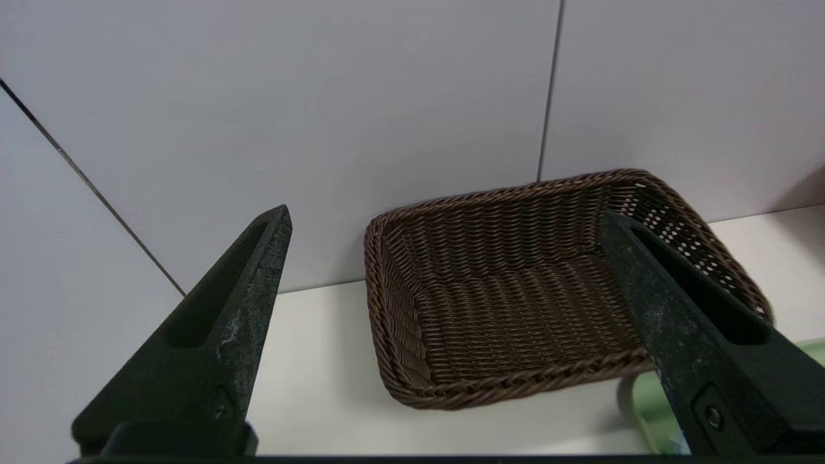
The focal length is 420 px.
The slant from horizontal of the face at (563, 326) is 1°.
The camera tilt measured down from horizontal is 45°.
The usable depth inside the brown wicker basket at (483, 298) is 0.096 m.
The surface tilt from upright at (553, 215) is 7°.
